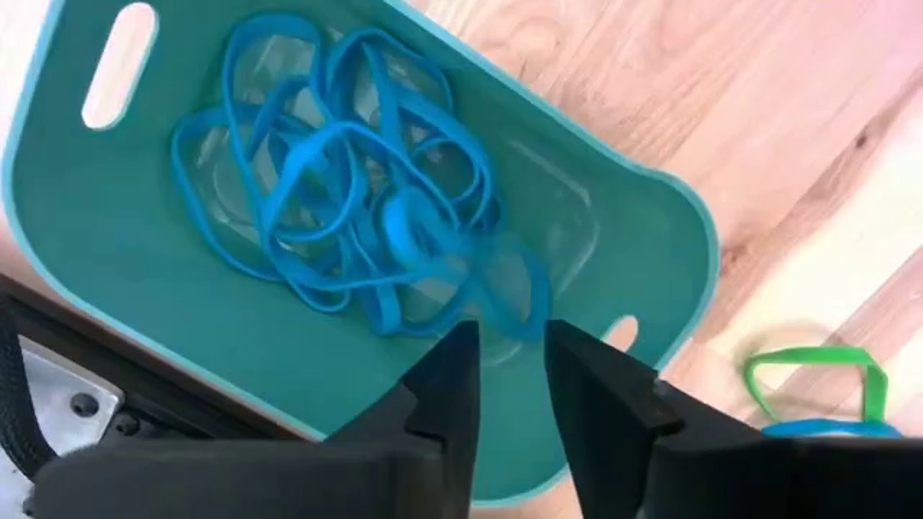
For pointing at the smooth turquoise basket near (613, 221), the required shift in the wrist image is up.
The along-axis distance from the fingertips to the smooth turquoise basket works out to 5.3 centimeters.
Measured left/right from the fingertips, the smooth turquoise basket sits 3.9 centimeters right.
